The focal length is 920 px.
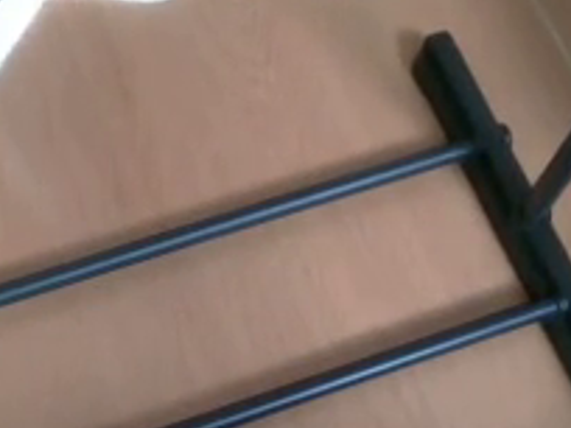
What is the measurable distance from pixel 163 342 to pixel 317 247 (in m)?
0.161

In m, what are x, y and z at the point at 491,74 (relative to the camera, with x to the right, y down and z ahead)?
(0.195, -0.132, 0.919)

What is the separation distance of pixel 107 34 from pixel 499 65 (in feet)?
1.252

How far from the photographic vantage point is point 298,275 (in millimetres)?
802

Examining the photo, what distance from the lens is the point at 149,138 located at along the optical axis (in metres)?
0.857

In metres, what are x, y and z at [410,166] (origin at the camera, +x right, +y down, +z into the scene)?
(0.109, -0.041, 0.840)

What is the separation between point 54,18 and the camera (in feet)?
2.995

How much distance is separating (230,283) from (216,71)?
0.224 meters

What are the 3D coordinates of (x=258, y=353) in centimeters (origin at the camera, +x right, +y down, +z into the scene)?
(-2.4, 11.8, 76.4)

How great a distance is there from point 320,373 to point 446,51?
33.5cm

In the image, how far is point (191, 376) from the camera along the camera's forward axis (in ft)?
2.464

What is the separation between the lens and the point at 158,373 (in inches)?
29.49

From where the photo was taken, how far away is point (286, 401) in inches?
28.80

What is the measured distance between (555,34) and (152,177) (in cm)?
42.5

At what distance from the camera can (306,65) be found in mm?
908

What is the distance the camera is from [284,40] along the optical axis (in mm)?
921

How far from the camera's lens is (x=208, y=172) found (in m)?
0.844
